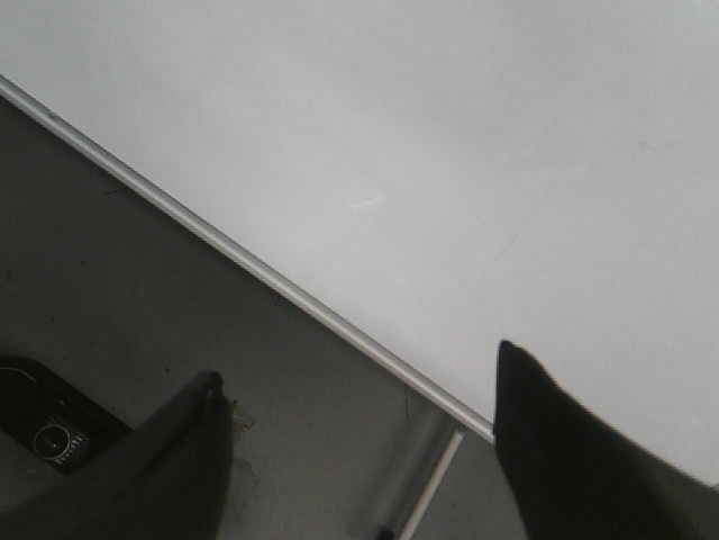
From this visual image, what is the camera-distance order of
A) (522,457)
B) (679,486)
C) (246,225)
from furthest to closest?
(246,225)
(522,457)
(679,486)

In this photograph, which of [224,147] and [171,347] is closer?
[224,147]

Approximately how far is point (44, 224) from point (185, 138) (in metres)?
0.795

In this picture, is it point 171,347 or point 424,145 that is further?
point 171,347

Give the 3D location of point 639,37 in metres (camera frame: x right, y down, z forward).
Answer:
(0.149, -0.115, 0.292)

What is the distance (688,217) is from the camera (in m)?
0.328

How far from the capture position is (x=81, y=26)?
1.325ft

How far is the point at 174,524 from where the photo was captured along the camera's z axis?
0.084 m

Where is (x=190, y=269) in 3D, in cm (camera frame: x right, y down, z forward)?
(-33.1, 2.5, 110.8)

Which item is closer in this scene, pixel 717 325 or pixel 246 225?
pixel 717 325

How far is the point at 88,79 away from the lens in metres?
0.425

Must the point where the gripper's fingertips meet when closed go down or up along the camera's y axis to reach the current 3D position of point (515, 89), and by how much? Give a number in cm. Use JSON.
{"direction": "up", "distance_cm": 13.0}

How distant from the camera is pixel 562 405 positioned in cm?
9.2

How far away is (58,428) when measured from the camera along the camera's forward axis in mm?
834

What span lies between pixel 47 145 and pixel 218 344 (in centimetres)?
51.4

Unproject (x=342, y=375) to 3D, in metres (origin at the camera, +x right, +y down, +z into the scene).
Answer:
(-0.029, 0.241, 1.129)

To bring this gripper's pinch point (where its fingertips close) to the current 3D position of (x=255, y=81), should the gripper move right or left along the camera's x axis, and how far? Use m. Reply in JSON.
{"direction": "left", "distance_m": 0.071}

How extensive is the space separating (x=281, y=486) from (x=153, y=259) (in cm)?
50.3

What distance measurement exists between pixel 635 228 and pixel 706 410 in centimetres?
14.7

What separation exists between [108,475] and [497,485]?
1173 mm

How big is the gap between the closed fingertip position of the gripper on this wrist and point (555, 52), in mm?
264

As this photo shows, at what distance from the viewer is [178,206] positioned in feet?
1.503

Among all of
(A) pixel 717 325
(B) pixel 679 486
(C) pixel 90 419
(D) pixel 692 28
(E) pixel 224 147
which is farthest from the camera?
(C) pixel 90 419

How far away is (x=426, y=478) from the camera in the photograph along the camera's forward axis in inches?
42.58

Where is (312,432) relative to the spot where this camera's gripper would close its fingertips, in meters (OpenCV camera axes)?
(-0.088, 0.313, 0.976)

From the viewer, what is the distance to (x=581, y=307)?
1.241 feet

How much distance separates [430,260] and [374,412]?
31.12 inches
